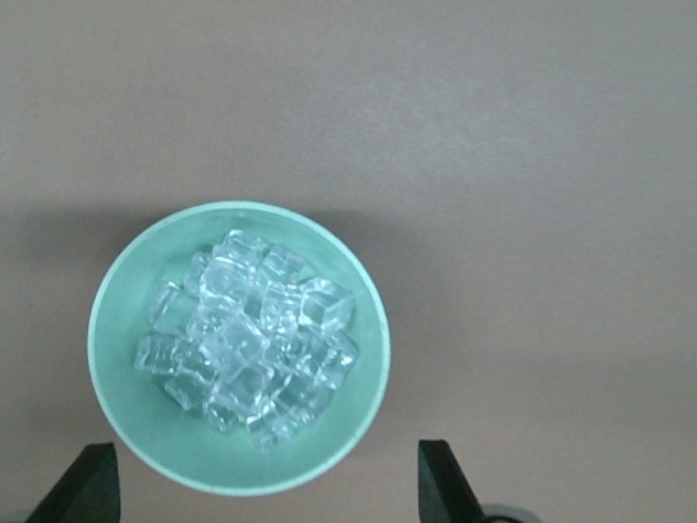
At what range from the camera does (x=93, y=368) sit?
26.0 centimetres

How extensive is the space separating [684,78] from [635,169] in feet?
0.166

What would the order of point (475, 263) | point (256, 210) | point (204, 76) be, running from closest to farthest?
point (256, 210), point (204, 76), point (475, 263)

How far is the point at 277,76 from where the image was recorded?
294mm

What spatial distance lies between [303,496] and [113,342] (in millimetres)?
136

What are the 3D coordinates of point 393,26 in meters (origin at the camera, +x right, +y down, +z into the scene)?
(0.022, -0.118, 0.293)

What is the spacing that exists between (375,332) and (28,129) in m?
0.205

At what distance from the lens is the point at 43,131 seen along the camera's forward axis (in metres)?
0.291

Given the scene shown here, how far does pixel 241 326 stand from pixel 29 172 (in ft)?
0.450

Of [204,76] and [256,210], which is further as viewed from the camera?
[204,76]

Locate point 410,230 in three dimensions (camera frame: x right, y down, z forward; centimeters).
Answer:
(3.1, -1.6, 30.9)

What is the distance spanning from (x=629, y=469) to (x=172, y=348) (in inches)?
10.00

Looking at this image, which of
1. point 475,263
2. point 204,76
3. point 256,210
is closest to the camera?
point 256,210

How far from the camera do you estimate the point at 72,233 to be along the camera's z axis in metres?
0.299

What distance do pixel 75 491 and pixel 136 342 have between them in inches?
6.76

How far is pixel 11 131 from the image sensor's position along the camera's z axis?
11.41 inches

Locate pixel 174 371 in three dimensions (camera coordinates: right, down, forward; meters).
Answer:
(-0.088, 0.055, 0.291)

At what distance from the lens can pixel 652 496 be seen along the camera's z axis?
336 mm

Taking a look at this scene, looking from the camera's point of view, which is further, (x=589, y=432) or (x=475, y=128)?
(x=589, y=432)

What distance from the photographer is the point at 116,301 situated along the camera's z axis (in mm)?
269

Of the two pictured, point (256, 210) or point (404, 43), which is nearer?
point (256, 210)

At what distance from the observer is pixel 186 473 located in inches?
10.79

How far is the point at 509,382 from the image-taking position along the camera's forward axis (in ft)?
1.059
